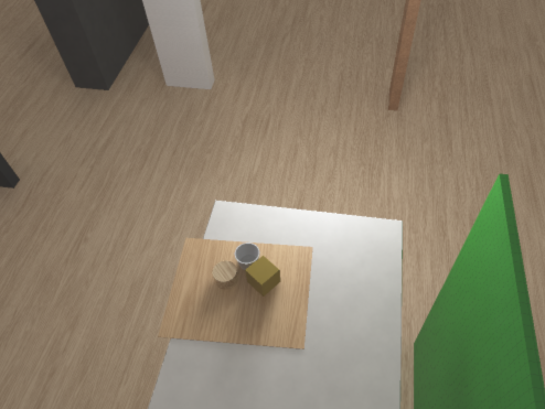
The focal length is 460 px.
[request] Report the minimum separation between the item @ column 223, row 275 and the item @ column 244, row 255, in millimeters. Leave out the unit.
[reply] 10
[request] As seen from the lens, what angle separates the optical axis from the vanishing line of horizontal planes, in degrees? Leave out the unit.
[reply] 51
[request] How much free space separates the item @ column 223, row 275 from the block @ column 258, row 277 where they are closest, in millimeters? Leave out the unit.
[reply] 22
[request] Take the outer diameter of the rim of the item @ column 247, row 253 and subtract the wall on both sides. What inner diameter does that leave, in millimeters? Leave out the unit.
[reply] 55
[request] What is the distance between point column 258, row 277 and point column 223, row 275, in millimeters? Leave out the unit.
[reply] 88
